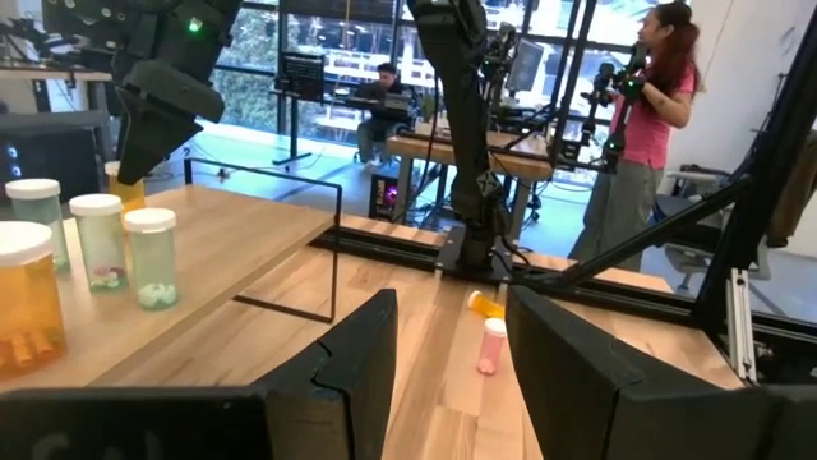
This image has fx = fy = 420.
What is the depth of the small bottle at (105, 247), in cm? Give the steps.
Real span ≈ 6.5 cm
Endpoints: (93, 194), (116, 290)
Span in pixels = √((116 − 93)² + (290 − 194)²) = 99 px
Distance = focal length × real span / span in pixels = 420 × 6.5 / 99 = 27.6 cm
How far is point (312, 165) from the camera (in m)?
4.06
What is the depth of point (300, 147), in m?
4.36
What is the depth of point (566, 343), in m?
0.07
